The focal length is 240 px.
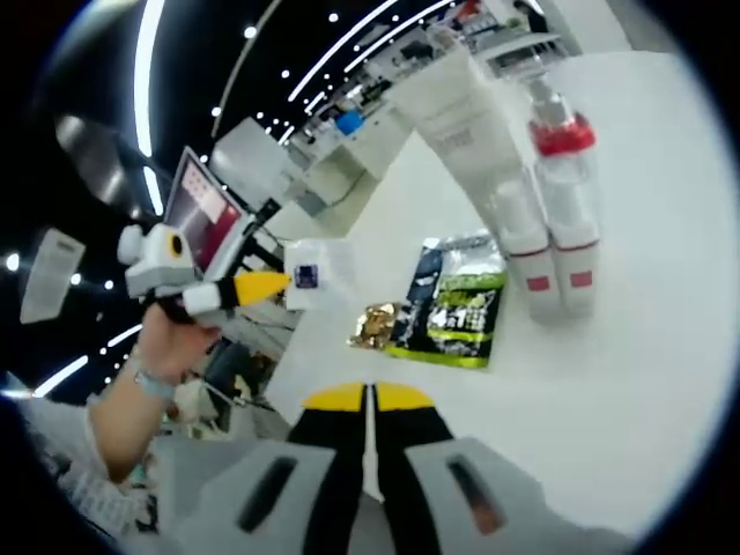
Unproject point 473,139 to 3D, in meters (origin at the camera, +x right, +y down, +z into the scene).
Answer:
(0.057, -0.076, 0.111)

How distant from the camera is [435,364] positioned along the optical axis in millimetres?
206

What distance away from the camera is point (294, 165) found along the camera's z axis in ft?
13.076

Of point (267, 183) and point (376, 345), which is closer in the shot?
point (376, 345)

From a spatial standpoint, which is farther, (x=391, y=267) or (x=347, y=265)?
(x=391, y=267)

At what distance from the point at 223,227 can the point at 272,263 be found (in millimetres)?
234

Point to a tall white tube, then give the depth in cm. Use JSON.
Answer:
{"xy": [534, 260], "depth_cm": 11.6}

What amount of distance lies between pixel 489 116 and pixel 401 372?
22.4 centimetres

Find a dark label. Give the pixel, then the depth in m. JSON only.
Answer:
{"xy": [311, 276], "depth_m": 0.205}

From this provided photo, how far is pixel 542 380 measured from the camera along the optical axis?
129 millimetres

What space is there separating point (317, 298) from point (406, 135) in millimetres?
2615

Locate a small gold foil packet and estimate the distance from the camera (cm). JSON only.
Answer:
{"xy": [372, 325], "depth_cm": 29.6}

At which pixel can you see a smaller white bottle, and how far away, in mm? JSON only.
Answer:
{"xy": [520, 237], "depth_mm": 110}

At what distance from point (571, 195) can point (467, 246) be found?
180mm

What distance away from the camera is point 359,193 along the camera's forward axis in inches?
129.29

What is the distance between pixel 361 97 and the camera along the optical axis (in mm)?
3798

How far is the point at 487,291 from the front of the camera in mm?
208

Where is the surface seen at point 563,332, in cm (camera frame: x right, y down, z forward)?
(14.5, 4.3, 13.6)

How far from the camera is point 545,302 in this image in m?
0.137

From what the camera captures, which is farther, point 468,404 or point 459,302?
point 459,302

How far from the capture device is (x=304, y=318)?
17.41 inches

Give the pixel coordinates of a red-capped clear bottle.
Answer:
(563, 204)
